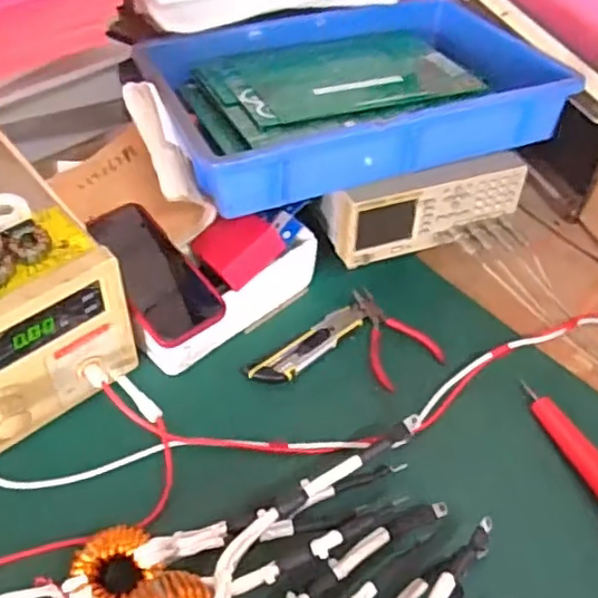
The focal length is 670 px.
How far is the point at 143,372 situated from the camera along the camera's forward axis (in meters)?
0.675

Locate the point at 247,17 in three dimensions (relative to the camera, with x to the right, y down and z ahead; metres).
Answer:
(-0.060, -0.326, 0.789)

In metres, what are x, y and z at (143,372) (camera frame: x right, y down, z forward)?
(-0.157, 0.074, 0.675)

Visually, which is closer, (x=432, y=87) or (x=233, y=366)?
(x=233, y=366)

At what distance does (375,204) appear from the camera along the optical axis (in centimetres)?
69.5

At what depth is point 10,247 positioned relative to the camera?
535 millimetres

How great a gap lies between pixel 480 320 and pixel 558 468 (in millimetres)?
187

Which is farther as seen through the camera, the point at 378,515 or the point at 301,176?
the point at 301,176

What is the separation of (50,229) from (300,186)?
0.759 feet

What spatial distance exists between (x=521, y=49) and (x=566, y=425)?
445 mm

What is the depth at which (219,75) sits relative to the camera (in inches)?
30.64

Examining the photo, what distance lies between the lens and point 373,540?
561 mm

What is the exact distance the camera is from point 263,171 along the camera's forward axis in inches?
24.49

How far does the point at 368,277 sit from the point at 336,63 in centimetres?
25.4

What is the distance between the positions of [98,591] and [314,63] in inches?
23.69

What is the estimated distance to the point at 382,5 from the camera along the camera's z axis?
2.838ft

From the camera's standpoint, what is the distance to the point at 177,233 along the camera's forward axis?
0.692 metres

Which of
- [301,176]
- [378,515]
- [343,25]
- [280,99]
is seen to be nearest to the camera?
[378,515]

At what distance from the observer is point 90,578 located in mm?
509

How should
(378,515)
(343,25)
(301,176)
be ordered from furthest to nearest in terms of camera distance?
(343,25) → (301,176) → (378,515)

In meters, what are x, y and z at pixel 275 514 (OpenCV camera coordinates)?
(-0.019, 0.173, 0.534)

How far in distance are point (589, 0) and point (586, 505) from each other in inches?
23.94

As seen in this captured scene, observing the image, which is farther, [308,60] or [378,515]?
[308,60]
